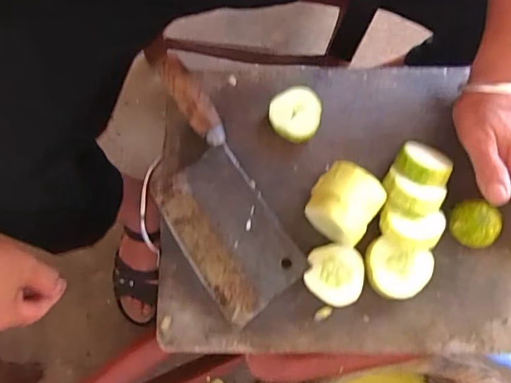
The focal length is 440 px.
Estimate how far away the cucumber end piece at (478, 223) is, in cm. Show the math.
Edge pixels: (448, 223), (502, 223)
Actual size: about 4.9 cm
Apparent size = 502 - 448 = 54 px
Depth = focal length * actual size / apparent size = 440 * 4.9 / 54 = 39.9 cm
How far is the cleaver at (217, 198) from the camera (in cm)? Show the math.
Edge pixels: (145, 53), (285, 290)
Actual size: about 26.0 cm
Apparent size = sqrt((285 - 145)^2 + (290 - 53)^2) = 275 px
Depth = focal length * actual size / apparent size = 440 * 26.0 / 275 = 41.6 cm
